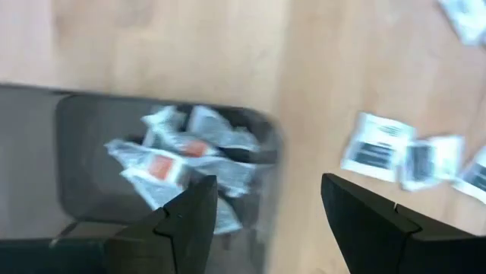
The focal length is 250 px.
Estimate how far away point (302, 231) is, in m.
0.243
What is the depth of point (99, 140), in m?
0.216
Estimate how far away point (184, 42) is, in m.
0.201
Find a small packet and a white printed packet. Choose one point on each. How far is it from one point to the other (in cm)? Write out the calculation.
Small packet: at (233, 172), depth ≈ 21.4 cm
White printed packet: at (473, 30), depth ≈ 20.6 cm
Gap across the image ≈ 23.6 cm
Depth gap = 21.4 - 20.6 = 0.8 cm
Distance = √(gap across the image² + depth gap²) = √(23.6² + 0.8²) = 23.6 cm
